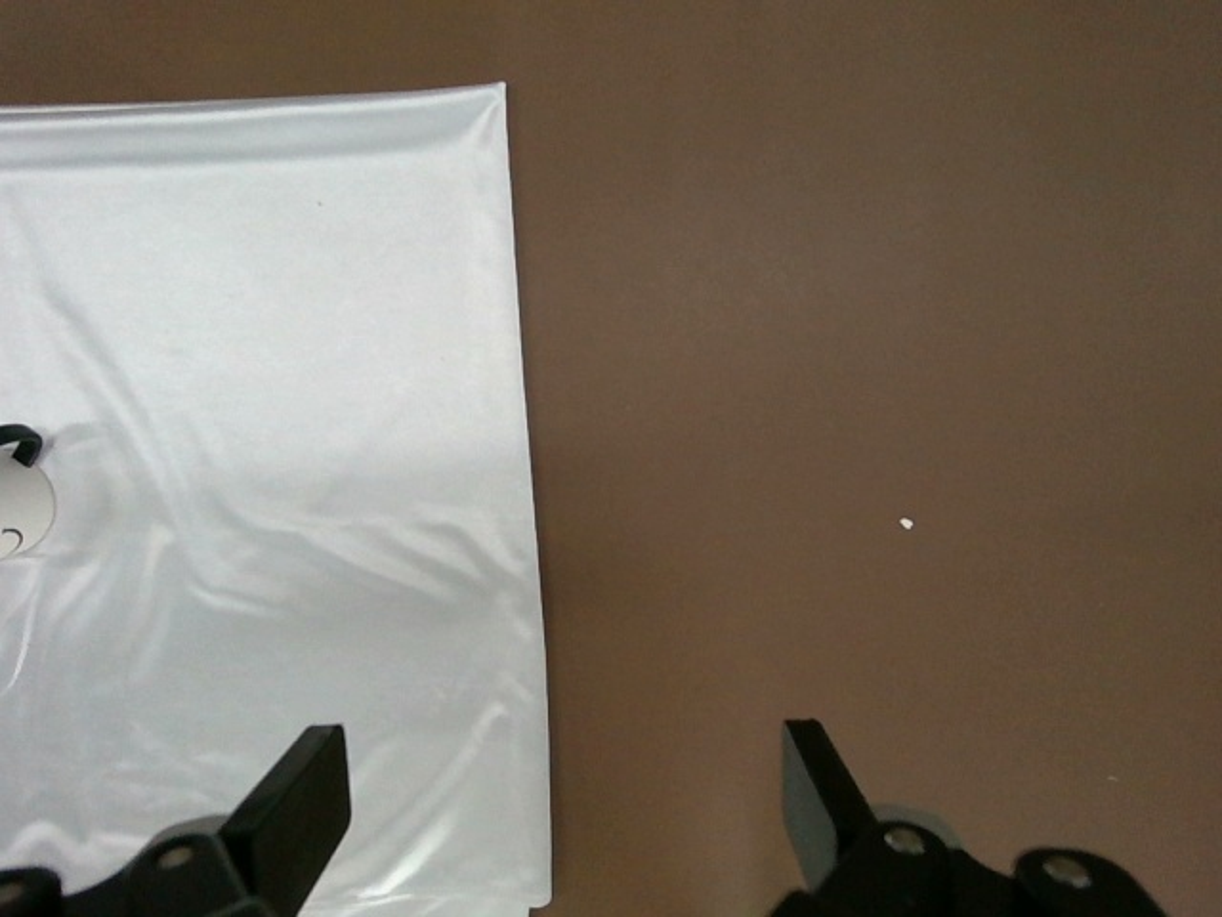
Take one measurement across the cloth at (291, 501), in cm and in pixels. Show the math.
Physical size ≈ 38.5 cm
Edge pixels: (58, 501), (531, 501)
Size in the image = 531 - 58 = 473 px
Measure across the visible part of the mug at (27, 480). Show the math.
Physical size ≈ 9.9 cm
Edge pixels: (27, 426), (27, 549)
Size in the image = 549 - 426 = 123 px
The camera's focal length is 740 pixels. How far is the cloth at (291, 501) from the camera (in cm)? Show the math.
Distance = focal length × physical size / size in the image = 740 × 38.5 / 473 = 60.2 cm
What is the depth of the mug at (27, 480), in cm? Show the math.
Distance = focal length × physical size / size in the image = 740 × 9.9 / 123 = 59.6 cm
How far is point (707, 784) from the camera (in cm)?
63.9
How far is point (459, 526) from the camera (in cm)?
60.2
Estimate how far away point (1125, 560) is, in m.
0.607
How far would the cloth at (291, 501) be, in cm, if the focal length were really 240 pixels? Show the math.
Distance = focal length × physical size / size in the image = 240 × 38.5 / 473 = 19.5 cm
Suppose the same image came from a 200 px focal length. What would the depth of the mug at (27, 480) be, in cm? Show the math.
Distance = focal length × physical size / size in the image = 200 × 9.9 / 123 = 16.1 cm
